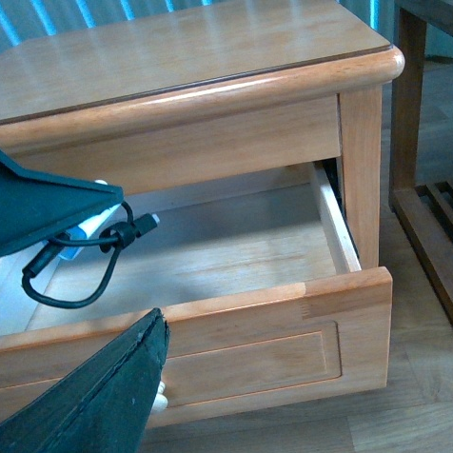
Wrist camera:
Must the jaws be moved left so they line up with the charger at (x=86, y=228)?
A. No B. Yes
B.

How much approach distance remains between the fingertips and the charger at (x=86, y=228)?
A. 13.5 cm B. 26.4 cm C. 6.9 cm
A.

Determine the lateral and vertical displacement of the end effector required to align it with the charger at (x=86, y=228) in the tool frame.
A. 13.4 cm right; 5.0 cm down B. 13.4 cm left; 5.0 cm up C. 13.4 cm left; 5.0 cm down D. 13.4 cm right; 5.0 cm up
C.

